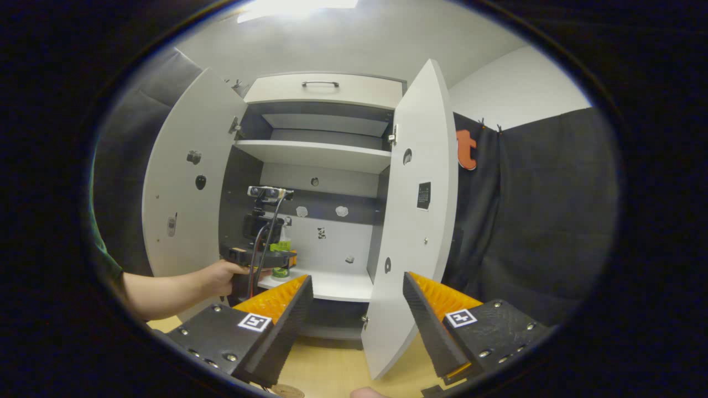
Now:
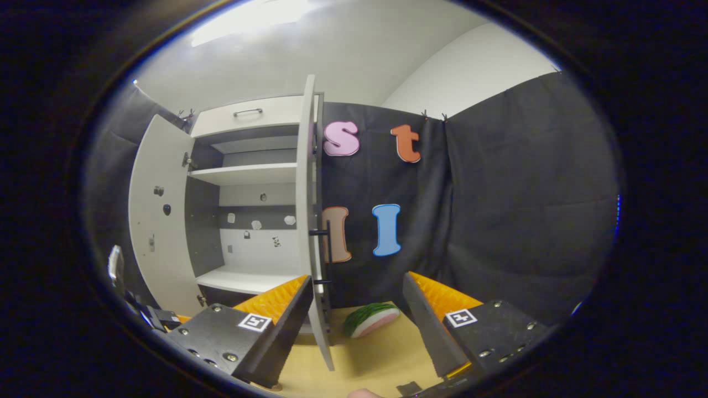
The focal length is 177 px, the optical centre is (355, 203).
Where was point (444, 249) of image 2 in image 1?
[479, 261]
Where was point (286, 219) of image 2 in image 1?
[338, 209]
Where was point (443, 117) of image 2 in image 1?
[498, 129]
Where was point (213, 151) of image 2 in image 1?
[263, 122]
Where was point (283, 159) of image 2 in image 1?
[344, 144]
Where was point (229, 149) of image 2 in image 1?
[281, 123]
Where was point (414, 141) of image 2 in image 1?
[471, 148]
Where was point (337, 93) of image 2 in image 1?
hidden
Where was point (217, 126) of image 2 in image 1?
[278, 94]
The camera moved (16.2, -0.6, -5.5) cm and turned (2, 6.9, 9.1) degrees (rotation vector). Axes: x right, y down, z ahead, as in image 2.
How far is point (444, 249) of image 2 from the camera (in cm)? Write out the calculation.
Same point in image 1: (479, 261)
Lens distortion: too large to triangulate
Depth ≈ 99.4 cm
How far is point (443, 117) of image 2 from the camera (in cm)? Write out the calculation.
Same point in image 1: (498, 129)
Lens distortion: too large to triangulate
Depth ≈ 110.8 cm
